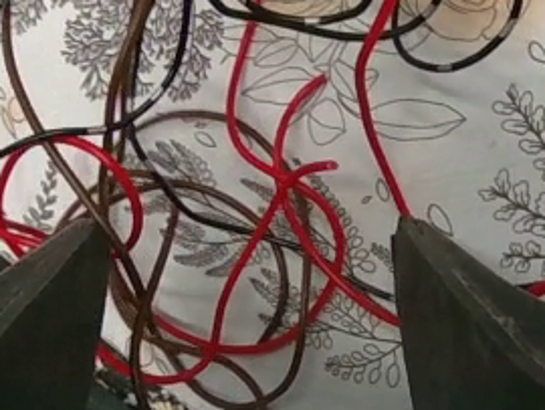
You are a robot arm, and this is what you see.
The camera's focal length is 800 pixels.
the point at [317, 239] camera depth (cm) = 17
the point at [61, 237] camera depth (cm) = 13
the point at [527, 265] camera depth (cm) = 15
the point at [414, 130] camera depth (cm) = 16
